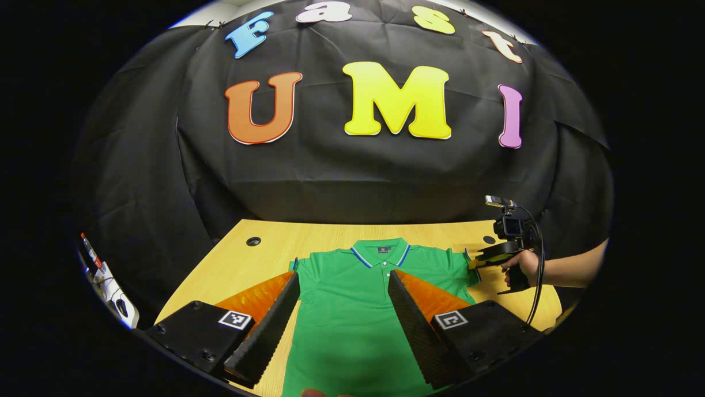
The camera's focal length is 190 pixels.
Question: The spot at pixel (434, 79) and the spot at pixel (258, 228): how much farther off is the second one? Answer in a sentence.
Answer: It's 18.4 cm farther away.

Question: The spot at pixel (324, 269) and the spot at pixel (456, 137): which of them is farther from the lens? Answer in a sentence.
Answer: That's the spot at pixel (456, 137).

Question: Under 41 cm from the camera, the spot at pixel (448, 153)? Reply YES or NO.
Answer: NO

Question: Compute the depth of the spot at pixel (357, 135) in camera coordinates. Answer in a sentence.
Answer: Its depth is about 52.8 cm.

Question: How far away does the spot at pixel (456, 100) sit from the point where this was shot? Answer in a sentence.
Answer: I'd estimate 45.2 cm.

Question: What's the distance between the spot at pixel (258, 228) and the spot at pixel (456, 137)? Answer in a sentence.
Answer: The distance is about 78.3 cm.

